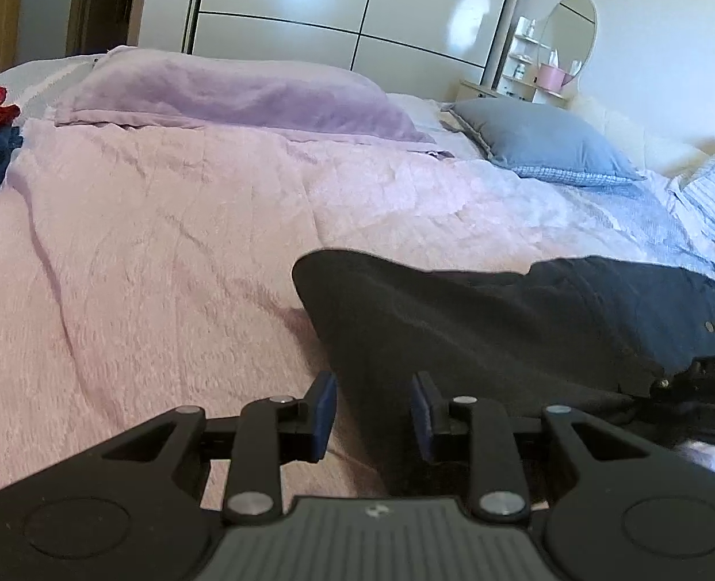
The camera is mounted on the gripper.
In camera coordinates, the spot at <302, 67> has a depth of 87.5 cm.
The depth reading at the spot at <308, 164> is 63.2 cm.
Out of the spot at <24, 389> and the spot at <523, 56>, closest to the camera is the spot at <24, 389>.
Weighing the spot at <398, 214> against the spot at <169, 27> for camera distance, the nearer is the spot at <398, 214>.
